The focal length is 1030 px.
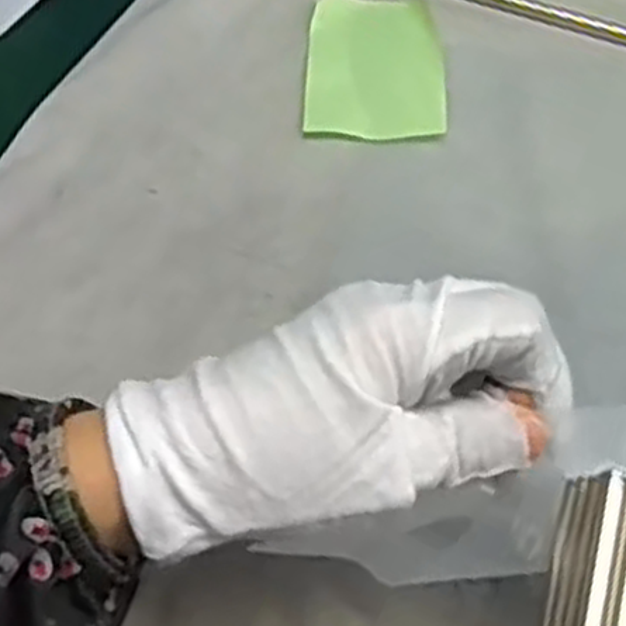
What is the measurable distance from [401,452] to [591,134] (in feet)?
0.790

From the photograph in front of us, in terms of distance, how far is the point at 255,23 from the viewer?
1.663ft

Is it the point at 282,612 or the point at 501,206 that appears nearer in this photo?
the point at 282,612

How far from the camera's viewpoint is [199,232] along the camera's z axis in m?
0.437

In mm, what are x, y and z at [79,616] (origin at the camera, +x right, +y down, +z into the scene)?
(-60, 78, 267)

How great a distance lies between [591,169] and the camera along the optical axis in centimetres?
43.5

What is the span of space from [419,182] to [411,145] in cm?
2.3

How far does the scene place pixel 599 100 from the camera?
45.2cm

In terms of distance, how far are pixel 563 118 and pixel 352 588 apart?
0.228 meters

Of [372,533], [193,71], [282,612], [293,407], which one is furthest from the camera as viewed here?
[193,71]

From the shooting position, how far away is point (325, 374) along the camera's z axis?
25.4 centimetres

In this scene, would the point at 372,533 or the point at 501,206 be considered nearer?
the point at 372,533

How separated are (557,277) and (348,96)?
0.437 feet

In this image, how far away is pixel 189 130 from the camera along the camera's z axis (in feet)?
1.537

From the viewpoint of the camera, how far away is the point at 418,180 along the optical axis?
44.3 cm

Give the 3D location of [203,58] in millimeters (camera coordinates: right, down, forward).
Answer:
(-53, -123, 494)

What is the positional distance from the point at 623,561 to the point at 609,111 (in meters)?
0.244

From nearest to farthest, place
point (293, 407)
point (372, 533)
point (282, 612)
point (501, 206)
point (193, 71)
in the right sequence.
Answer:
1. point (293, 407)
2. point (372, 533)
3. point (282, 612)
4. point (501, 206)
5. point (193, 71)

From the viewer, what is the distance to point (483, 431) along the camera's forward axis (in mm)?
270

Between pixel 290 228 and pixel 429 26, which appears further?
pixel 429 26

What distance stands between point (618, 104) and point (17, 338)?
274 millimetres

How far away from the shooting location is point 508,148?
1.465 ft

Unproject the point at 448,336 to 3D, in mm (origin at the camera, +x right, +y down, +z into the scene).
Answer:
(34, 6, 259)
